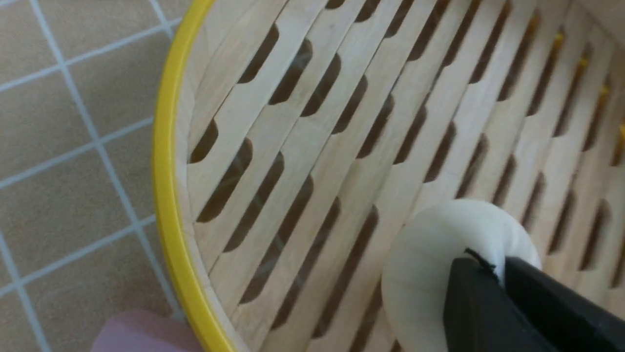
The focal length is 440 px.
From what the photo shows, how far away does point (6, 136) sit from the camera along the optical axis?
0.185 meters

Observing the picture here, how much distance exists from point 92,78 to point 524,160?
7.51 inches

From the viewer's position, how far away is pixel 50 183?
18.4cm

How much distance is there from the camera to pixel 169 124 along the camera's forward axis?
0.139m

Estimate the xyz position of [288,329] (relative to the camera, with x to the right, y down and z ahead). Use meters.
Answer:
(-0.009, 0.052, 0.157)

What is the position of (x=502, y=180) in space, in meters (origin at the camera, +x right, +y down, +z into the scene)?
(0.080, -0.001, 0.189)

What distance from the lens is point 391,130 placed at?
0.590 ft

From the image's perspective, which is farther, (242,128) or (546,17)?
(546,17)

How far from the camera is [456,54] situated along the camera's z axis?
0.194 metres

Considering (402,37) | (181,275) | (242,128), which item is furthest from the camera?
(402,37)

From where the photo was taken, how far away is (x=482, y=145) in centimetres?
19.0

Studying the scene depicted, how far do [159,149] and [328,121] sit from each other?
68 mm

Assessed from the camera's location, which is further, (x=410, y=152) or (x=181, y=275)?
(x=410, y=152)

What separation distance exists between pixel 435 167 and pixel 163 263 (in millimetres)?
118

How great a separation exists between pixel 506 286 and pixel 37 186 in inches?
7.07

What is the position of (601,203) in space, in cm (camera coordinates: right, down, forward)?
(12.4, 0.9, 19.1)

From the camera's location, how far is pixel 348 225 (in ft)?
0.552

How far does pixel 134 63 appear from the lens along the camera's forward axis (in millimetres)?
201

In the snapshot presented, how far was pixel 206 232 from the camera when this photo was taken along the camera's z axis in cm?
15.7

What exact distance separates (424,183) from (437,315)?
6.5cm

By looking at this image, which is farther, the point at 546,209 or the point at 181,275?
the point at 546,209

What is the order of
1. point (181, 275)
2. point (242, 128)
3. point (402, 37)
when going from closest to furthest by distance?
point (181, 275), point (242, 128), point (402, 37)

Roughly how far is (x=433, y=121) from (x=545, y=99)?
0.056 meters
